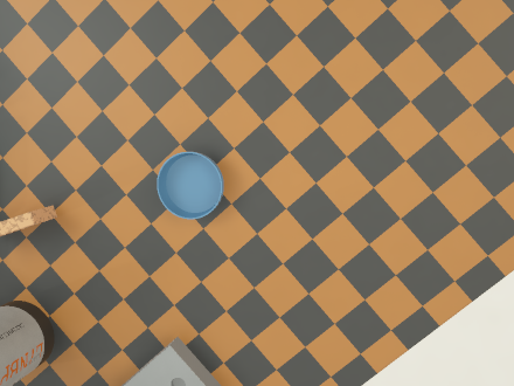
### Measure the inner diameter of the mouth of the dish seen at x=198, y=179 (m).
0.054

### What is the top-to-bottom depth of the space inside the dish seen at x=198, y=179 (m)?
0.011

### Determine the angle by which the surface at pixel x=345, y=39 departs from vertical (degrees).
90

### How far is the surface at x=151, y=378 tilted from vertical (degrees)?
90

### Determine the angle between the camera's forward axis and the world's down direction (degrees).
15

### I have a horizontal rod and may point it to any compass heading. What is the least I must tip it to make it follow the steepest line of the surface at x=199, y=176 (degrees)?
0

